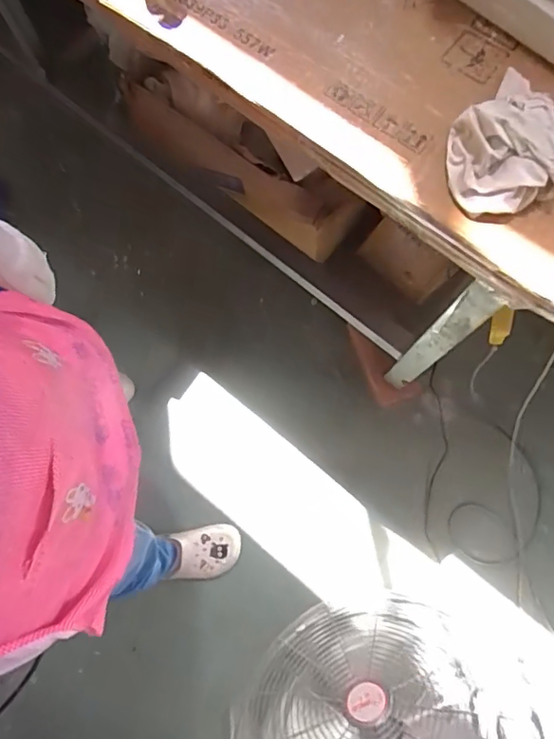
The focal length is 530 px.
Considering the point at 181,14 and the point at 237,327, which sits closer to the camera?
the point at 181,14

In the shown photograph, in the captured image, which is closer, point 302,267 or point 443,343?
point 443,343

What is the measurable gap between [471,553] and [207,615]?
608 millimetres

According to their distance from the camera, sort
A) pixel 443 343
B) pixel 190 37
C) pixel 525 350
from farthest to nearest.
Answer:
1. pixel 525 350
2. pixel 443 343
3. pixel 190 37

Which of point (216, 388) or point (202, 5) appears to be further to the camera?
point (216, 388)

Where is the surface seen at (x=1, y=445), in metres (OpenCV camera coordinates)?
(-0.213, 0.058, 0.410)

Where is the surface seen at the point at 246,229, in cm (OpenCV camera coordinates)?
(-6.8, -30.7, 113.6)

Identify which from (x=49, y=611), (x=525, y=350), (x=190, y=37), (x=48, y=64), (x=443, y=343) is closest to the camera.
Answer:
(x=49, y=611)

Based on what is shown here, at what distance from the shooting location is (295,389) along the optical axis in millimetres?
1330

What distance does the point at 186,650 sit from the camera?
1.203 meters

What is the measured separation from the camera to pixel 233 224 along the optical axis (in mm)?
1139

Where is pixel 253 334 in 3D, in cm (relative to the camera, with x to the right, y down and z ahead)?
(-6.0, -9.2, 133.3)

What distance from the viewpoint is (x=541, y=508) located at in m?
1.252

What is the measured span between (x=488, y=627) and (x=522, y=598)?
0.098 metres

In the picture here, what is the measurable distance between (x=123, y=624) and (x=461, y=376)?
967mm

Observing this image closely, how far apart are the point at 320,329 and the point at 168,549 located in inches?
24.31

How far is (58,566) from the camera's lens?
521 millimetres

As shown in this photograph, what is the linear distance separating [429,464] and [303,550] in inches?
13.98

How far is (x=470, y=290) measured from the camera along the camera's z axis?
71.2cm

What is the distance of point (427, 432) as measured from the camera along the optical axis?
1.282 metres

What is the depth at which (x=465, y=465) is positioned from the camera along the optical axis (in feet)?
4.167

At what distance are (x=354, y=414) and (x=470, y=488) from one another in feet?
1.019

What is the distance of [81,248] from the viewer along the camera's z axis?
4.495 feet
